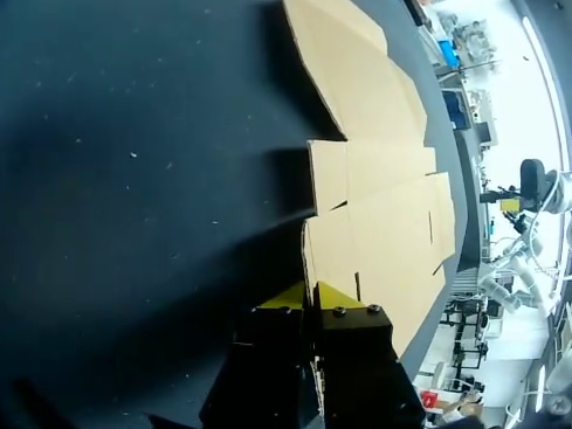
Checking the spot at column 414, row 357 against the spot at column 366, row 147, the one with less depth is the spot at column 366, row 147.
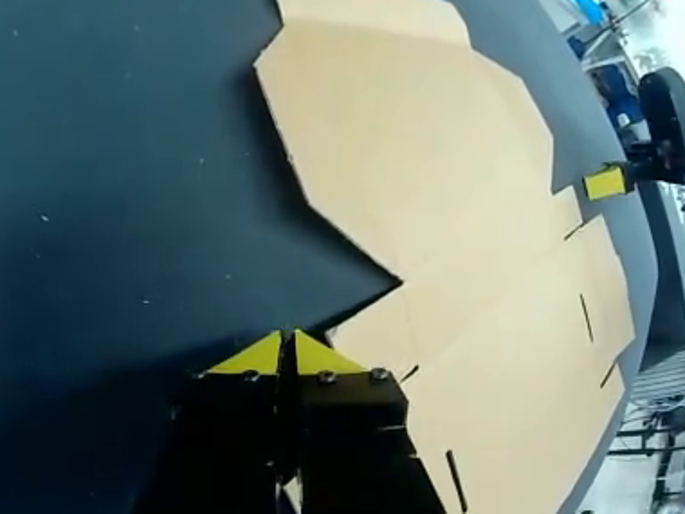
Checking the spot at column 121, row 165 against the spot at column 518, row 271, the one with less depth is the spot at column 121, row 165.
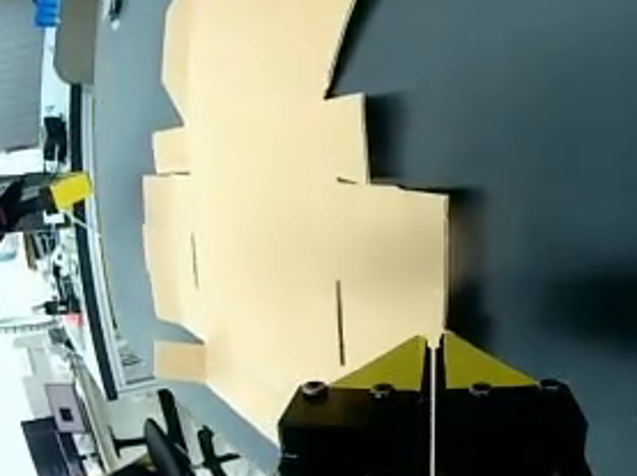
Checking the spot at column 270, row 40 against the spot at column 438, row 83, the one with less depth is the spot at column 438, row 83.
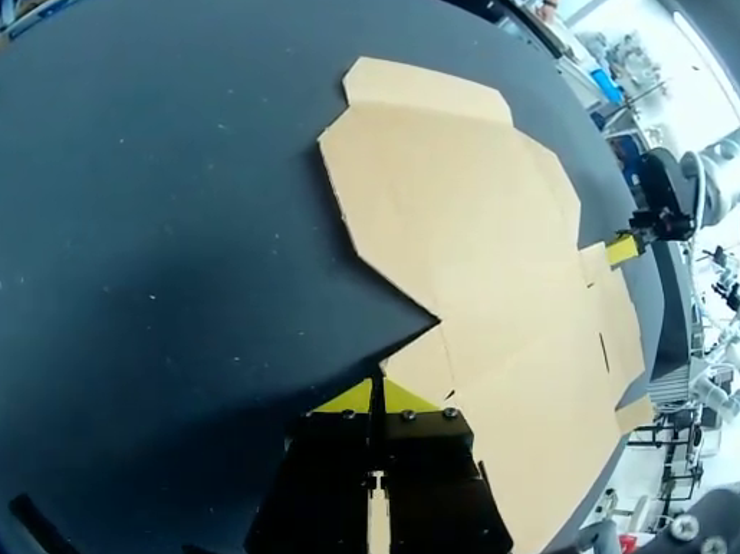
Checking the spot at column 180, row 424 against the spot at column 582, row 205, the one with less depth is the spot at column 180, row 424.
